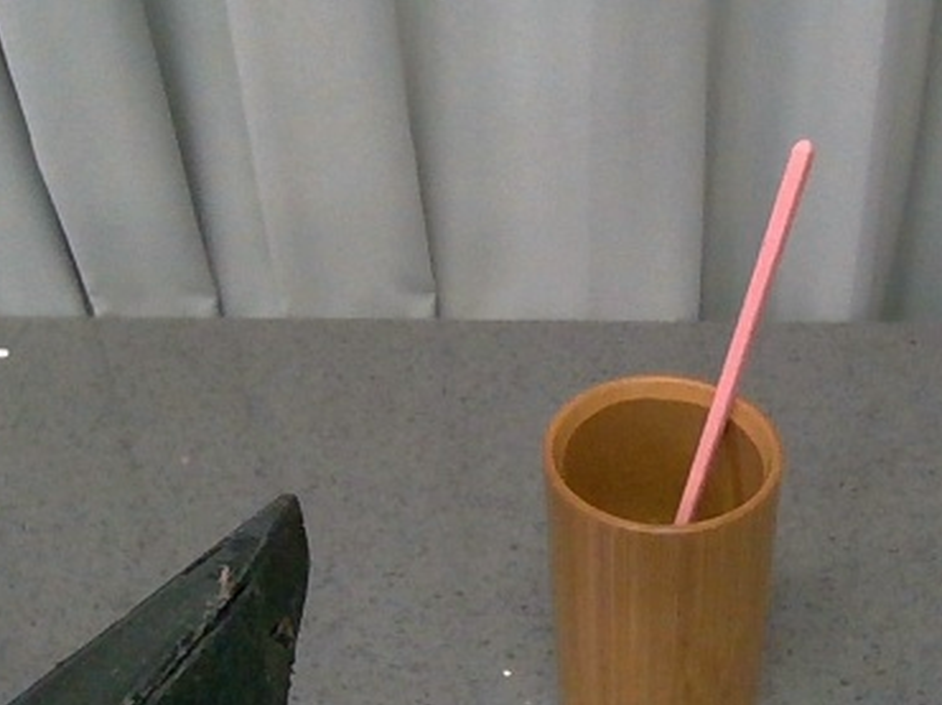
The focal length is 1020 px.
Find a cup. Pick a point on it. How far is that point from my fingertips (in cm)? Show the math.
Where the fingertips would meet: at (698, 522), depth ~ 10.0 cm
Cup: at (660, 601), depth ~ 33.1 cm
Forward = object depth - fingertip depth = 33.1 - 10.0 = 23.1 cm
Right of the fingertips ~ 0.6 cm
Down from the fingertips ~ 7.8 cm
Total distance = sqrt(forward**2 + right**2 + down**2) = sqrt(23.1**2 + 0.6**2 + 7.8**2) = 24.4 cm
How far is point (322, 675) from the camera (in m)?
0.42
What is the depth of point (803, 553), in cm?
48.1
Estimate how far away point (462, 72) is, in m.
0.60
